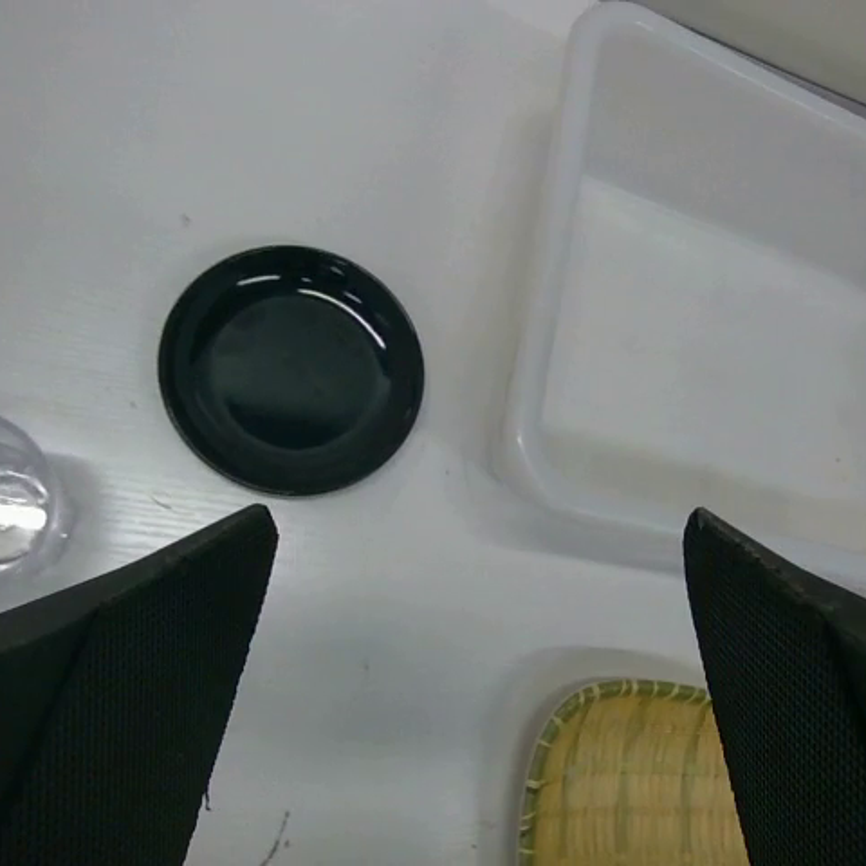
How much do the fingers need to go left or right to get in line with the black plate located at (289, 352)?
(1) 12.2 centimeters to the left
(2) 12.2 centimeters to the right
(1)

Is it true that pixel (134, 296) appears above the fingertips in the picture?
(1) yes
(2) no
(1)

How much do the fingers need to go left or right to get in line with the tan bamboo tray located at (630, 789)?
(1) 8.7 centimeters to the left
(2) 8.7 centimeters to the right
(2)

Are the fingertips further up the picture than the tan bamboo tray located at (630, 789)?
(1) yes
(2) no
(1)

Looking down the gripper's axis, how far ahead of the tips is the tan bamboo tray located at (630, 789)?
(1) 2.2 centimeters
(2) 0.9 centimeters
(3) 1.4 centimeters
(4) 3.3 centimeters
(4)

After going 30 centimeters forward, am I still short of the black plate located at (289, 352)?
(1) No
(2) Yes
(1)

